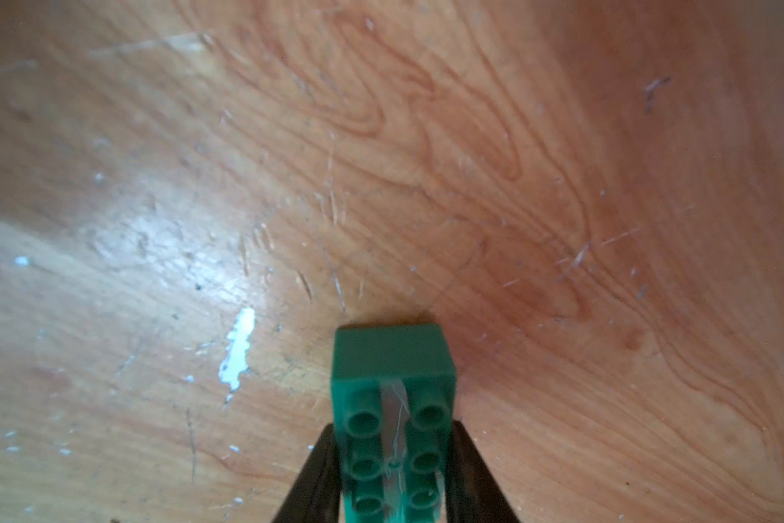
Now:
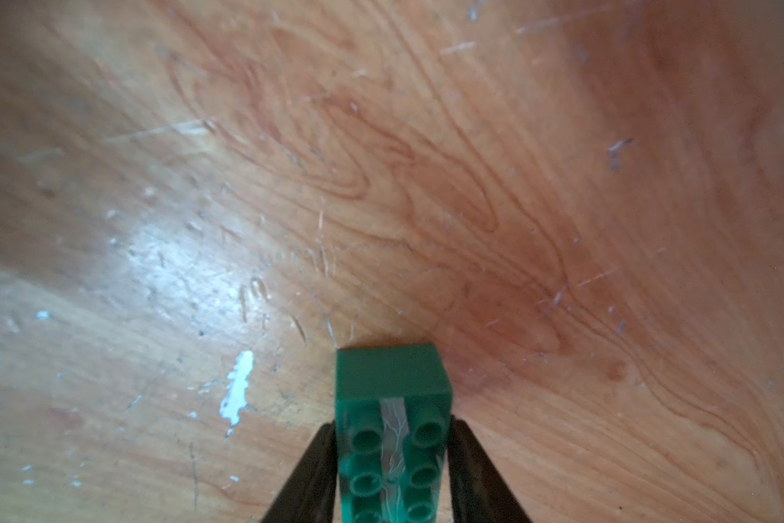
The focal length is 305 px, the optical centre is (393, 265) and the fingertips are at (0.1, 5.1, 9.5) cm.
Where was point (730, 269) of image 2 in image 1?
[758, 231]
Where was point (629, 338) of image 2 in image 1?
[649, 304]
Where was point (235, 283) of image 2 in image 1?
[235, 231]
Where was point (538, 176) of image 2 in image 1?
[567, 117]
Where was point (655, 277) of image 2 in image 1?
[681, 237]
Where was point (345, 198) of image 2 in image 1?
[357, 135]
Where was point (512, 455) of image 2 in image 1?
[522, 427]
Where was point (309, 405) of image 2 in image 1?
[314, 370]
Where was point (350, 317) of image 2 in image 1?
[359, 273]
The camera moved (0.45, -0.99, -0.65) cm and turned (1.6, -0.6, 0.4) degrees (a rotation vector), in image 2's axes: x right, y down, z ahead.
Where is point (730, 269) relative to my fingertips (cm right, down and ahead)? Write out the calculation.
Same point in image 1: (758, 231)
Lens distortion: small
Without the rotation = (758, 231) rotated by (-1.6, 0.6, -0.4) degrees = (765, 237)
Disparity in x = 765 - 730 = 35 px
Pixels from centre = 765 - 393 = 372 px
Depth = (focal length · move right - pixels from centre · move ahead) / disparity = (305 · 0.45 - 372 · (-0.65)) / 35 = (137.25 - (-241.8)) / 35 = 379.05 / 35 = 10.8 cm
Right of the camera = (x - centre x) · depth / focal length = (730 - 393) · 10.8 / 305 = 11.9 cm
Down from the camera = (y - centre y) · depth / focal length = (269 - 265) · 10.8 / 305 = 0.1 cm
Offset = (right, down, depth) - fingertips = (11.9, 0.1, 10.8) - (0.1, 5.1, 9.5) = (11.8, -5.0, 1.3) cm
Would the fingertips close on that exact spot? no
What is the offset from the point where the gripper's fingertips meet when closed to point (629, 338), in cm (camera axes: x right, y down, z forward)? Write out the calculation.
Same point in image 1: (649, 304)
Lens distortion: small
Without the rotation = (649, 304) rotated by (-1.6, 0.6, -0.4) degrees = (656, 311)
Disparity in x = 656 - 629 = 27 px
Pixels from centre = 656 - 393 = 263 px
Depth = (focal length · move right - pixels from centre · move ahead) / disparity = (305 · 0.45 - 263 · (-0.65)) / 27 = (137.25 - (-170.95)) / 27 = 308.2 / 27 = 11.4 cm
Right of the camera = (x - centre x) · depth / focal length = (629 - 393) · 11.4 / 305 = 8.8 cm
Down from the camera = (y - centre y) · depth / focal length = (338 - 265) · 11.4 / 305 = 2.7 cm
Offset = (right, down, depth) - fingertips = (8.8, 2.7, 11.4) - (0.1, 5.1, 9.5) = (8.7, -2.4, 1.9) cm
Would the fingertips close on that exact spot? no
